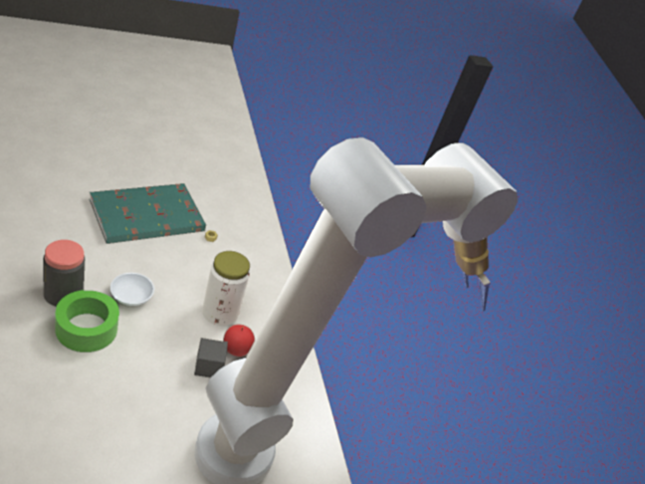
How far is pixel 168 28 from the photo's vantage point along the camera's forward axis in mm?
2229

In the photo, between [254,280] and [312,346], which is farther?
[254,280]

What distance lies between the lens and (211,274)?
131.1cm

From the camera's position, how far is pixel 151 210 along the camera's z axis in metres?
1.557

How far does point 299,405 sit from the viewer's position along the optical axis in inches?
50.61

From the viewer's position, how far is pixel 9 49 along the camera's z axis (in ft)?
6.394

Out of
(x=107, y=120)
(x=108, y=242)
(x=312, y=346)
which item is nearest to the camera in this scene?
(x=312, y=346)

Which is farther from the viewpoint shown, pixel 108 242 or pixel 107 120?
pixel 107 120

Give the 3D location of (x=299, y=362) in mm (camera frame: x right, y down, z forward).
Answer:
(-34, 174, 984)

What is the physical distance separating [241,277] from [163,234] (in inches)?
12.46

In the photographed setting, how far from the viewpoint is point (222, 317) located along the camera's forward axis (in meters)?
1.357

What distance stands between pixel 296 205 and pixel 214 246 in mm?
1267

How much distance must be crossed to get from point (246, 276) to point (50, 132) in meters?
0.750

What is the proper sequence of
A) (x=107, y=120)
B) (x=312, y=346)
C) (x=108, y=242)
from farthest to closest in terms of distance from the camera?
(x=107, y=120) > (x=108, y=242) > (x=312, y=346)

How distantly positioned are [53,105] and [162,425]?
40.34 inches

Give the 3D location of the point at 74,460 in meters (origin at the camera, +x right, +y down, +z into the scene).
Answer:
(-0.401, 0.353, 1.089)

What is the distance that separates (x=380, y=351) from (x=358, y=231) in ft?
5.143

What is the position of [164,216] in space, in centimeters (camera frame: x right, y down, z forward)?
(-36.2, -5.8, 155.3)

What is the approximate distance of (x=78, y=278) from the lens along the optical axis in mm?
1275

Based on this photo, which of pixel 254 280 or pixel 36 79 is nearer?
pixel 254 280

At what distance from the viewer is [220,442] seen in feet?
3.637

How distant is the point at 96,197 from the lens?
154.0 cm

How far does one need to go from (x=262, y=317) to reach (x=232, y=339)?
14.0cm
